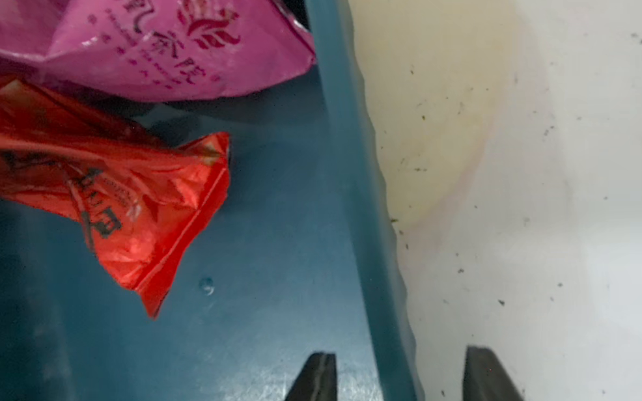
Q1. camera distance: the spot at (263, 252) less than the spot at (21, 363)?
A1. yes

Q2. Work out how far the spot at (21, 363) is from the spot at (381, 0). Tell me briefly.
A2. Around 7.3 inches, point to point.

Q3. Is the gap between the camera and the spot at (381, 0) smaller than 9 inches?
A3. yes

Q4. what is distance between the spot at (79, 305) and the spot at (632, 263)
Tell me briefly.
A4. Best guess: 8.0 inches.

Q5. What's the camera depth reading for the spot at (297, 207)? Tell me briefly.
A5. I'd say 6.4 inches.

